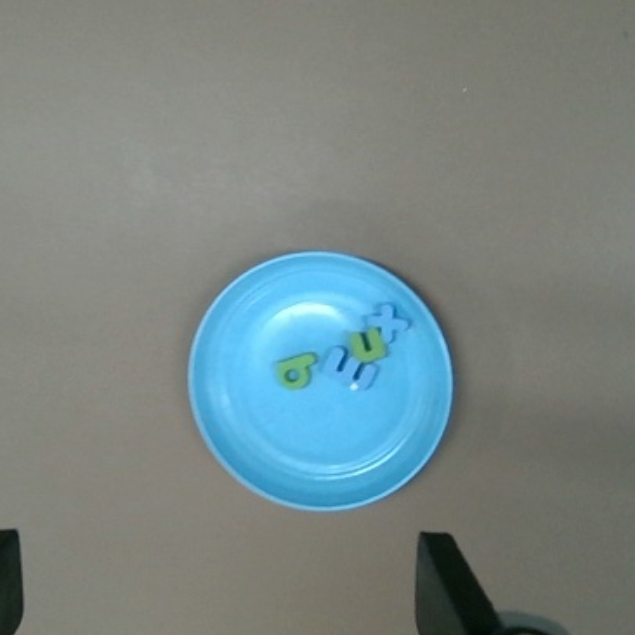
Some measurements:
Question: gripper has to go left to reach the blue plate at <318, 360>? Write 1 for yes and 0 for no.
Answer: 0

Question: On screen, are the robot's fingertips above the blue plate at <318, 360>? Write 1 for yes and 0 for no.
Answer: 0

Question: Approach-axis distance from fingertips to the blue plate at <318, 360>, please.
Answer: 36 cm

